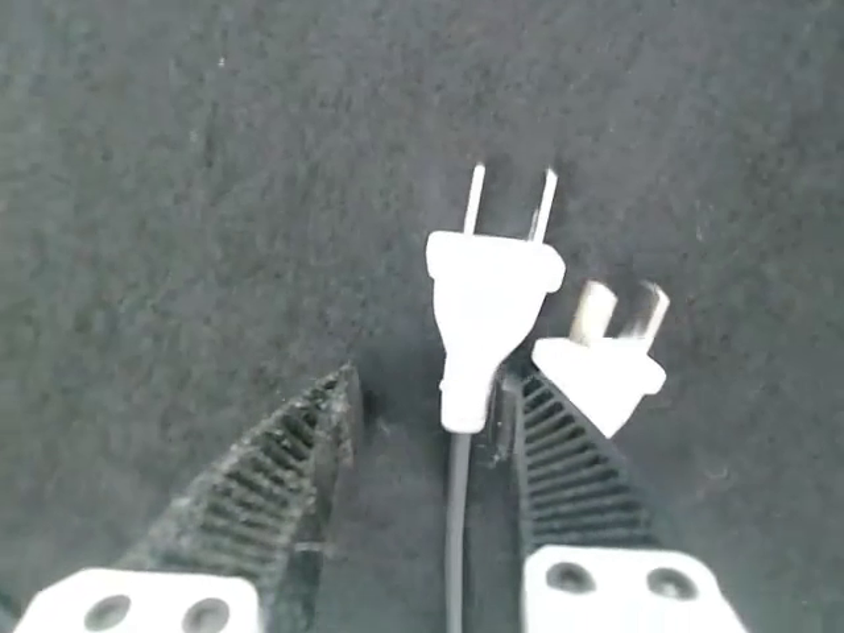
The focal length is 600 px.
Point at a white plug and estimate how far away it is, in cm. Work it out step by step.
Pixel: (604, 375)
Opposite edges: (577, 307), (658, 388)
Apparent size = √((658 − 577)² + (388 − 307)²) = 115 px
True size ≈ 2.3 cm
Depth = focal length × true size ÷ apparent size = 600 × 2.3 ÷ 115 = 12.0 cm
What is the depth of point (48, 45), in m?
0.102
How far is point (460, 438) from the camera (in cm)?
12.8
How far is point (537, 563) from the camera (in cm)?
7.6
